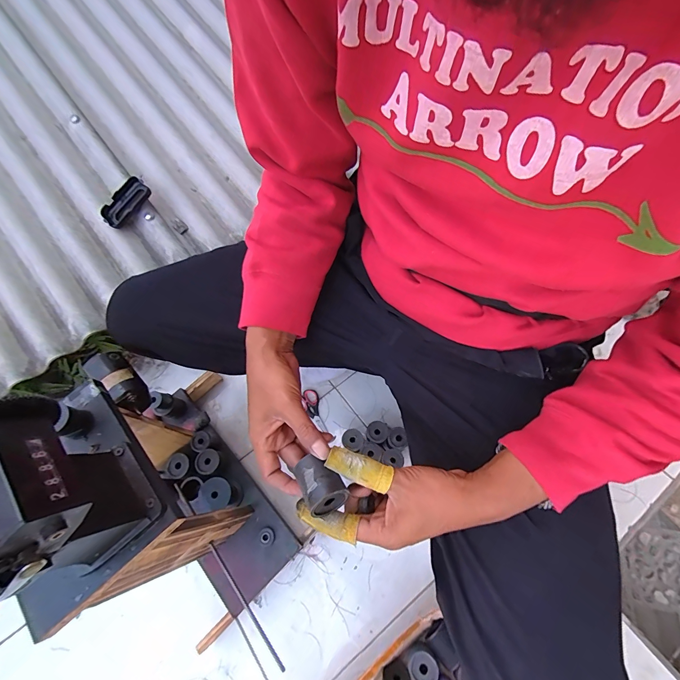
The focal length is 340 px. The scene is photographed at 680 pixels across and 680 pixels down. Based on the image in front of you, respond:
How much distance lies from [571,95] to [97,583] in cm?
52.0

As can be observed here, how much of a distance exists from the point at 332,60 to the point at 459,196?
0.465ft

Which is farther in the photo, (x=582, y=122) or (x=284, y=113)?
(x=284, y=113)

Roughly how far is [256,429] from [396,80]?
1.118ft

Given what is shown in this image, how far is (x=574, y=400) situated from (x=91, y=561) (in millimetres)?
483

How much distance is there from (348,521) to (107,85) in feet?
3.598

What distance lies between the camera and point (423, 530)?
1.057 ft

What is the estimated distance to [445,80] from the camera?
0.663 feet

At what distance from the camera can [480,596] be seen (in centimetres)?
34.0

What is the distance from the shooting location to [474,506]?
32.1cm

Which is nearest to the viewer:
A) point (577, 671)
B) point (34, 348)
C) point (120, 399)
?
point (577, 671)

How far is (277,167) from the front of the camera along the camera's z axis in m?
0.389

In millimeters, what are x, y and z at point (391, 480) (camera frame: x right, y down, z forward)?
(51, 141, 339)

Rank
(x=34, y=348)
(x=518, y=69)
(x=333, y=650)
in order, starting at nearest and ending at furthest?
(x=518, y=69)
(x=333, y=650)
(x=34, y=348)

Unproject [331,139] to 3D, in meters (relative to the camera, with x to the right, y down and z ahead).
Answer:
(-0.009, -0.208, 0.348)

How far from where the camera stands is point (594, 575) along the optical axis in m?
0.342

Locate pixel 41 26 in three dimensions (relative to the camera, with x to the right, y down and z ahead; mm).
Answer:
(-768, -806, 864)

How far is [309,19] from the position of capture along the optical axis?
232mm

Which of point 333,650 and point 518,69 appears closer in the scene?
point 518,69

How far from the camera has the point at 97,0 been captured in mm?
920

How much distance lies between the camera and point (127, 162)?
0.760 m

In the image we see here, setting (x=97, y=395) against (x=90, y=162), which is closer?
(x=97, y=395)

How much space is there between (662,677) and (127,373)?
93.7cm
